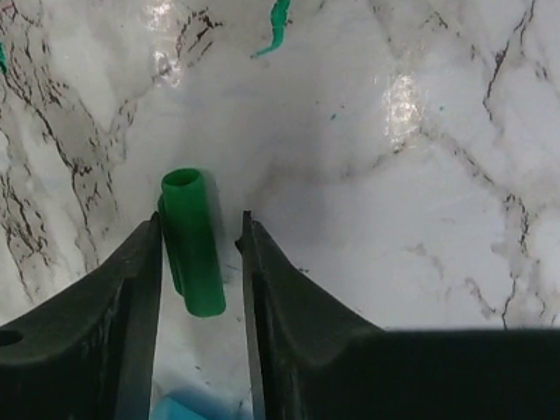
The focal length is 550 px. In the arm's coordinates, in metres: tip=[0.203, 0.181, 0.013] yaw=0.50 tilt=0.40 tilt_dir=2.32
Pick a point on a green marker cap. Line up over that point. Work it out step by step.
Green marker cap: pixel (184, 210)
Spot straight below the gripper: (201, 233)
Error right in the picture ≈ -0.004 m
Error up in the picture ≈ 0.010 m
Picture right, in the arm's axes = (cos(yaw), sin(yaw)) = (cos(0.50), sin(0.50)) = (0.878, 0.479)
Picture up, in the arm's axes = (-sin(yaw), cos(yaw)) = (-0.479, 0.878)
Move = error right × picture right + error up × picture up = -0.004 × (0.878, 0.479) + 0.010 × (-0.479, 0.878) = (-0.008, 0.007) m
New position = tip + move = (0.203, 0.181) + (-0.008, 0.007) = (0.195, 0.188) m
Length of the move = √((-0.008)² + 0.007²) = 0.011 m
Lined up before moving (within 0.02 m)? 0.011 < 0.02, so yes
